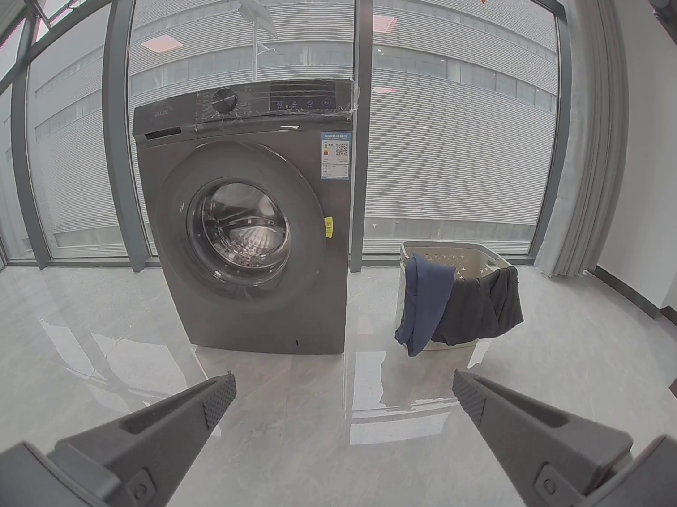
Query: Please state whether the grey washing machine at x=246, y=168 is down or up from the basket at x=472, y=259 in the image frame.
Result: Up
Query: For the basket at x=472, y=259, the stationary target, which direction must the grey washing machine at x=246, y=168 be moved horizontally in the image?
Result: Right
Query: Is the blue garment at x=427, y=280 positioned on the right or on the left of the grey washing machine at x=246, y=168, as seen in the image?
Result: Right
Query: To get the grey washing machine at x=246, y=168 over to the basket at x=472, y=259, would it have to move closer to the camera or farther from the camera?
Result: Farther
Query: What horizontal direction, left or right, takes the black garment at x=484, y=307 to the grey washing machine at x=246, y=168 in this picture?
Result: Left
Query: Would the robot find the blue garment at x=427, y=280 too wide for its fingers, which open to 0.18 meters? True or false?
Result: False
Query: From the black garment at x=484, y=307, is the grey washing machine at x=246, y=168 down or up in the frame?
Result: Up
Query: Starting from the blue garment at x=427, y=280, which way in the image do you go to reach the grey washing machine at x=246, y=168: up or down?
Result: Up
